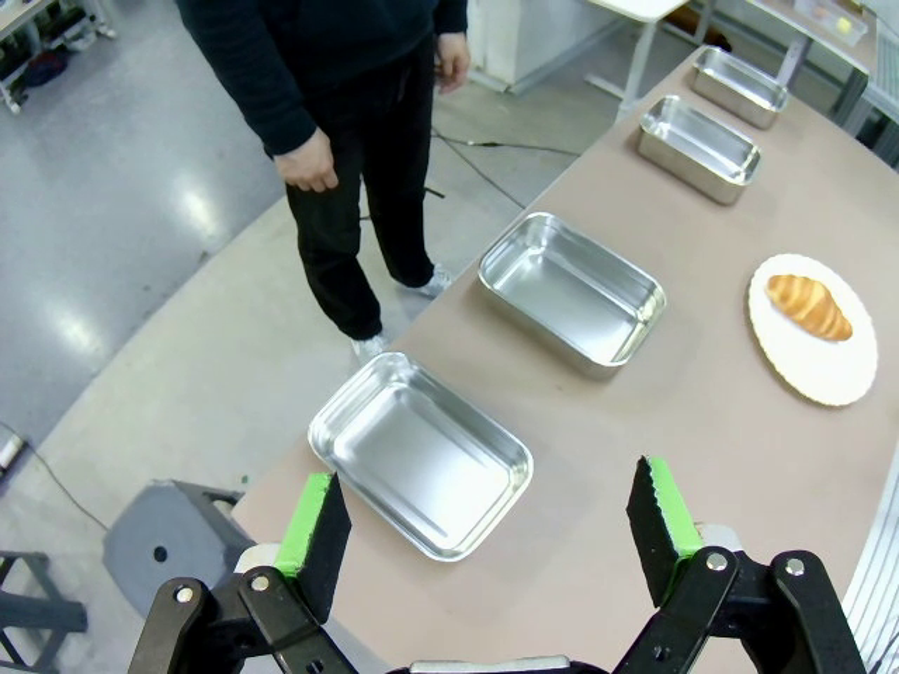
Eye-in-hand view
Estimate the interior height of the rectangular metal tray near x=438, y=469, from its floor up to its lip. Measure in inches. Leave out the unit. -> 2.2
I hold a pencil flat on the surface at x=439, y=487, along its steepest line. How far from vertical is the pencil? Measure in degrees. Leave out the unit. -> 88
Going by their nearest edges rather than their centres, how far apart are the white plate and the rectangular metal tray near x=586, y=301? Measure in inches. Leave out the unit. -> 5.4
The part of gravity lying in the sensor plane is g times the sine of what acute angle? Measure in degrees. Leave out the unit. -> 27
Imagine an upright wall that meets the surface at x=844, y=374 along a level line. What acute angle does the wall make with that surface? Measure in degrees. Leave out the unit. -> 86
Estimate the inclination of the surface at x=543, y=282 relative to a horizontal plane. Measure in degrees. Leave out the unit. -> 1
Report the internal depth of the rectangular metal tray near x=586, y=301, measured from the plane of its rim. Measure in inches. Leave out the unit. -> 2.1
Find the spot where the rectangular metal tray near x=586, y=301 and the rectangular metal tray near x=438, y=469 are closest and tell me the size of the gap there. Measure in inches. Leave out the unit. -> 3.9
